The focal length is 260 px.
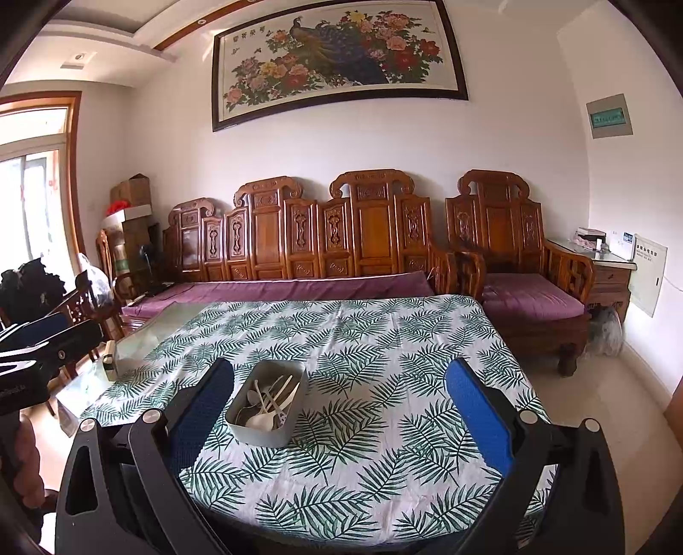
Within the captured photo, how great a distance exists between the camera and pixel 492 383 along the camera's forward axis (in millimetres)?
496

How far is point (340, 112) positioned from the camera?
1.44 metres

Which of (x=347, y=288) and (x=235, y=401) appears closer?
(x=235, y=401)

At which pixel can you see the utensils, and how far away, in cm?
(268, 404), 49.9 cm

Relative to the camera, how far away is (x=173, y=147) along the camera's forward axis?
5.492 ft

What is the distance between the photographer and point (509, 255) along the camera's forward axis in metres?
1.42

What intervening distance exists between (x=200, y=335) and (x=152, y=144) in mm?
2116

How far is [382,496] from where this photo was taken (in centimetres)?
30.2

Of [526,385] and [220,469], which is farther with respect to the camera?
[526,385]

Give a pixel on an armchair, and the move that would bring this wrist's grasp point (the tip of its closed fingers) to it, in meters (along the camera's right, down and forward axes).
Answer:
(529, 294), offset (0.949, -0.006, 0.940)

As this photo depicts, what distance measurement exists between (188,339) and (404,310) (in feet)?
2.50

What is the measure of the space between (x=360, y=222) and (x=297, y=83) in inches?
43.03

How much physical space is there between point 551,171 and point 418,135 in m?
1.01

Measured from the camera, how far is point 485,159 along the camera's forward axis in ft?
4.48

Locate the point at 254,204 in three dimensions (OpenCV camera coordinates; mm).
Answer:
(-592, -579, 1694)

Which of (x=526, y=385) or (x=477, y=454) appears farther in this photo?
(x=526, y=385)

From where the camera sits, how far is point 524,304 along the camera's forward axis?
97.6 cm

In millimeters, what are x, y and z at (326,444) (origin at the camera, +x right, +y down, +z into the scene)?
(-24, 281, 415)

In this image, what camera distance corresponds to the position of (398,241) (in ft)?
5.11

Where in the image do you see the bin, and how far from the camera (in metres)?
(267,431), 0.388 metres
